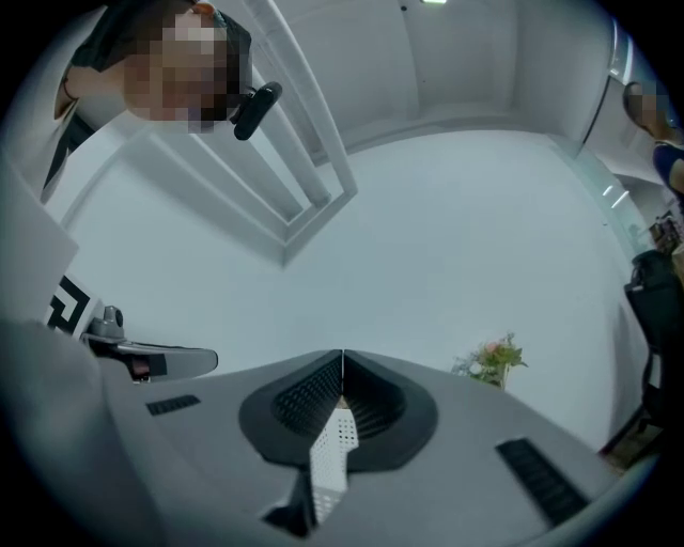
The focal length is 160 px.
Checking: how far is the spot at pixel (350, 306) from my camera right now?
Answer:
Around 70.9 cm
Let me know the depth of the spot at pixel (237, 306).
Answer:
Around 60.5 cm
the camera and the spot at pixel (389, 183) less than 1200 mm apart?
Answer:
Yes
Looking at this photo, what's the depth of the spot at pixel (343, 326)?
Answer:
Around 68.5 cm
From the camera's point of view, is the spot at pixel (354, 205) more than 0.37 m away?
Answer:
Yes
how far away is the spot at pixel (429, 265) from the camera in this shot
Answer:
Around 64.9 cm
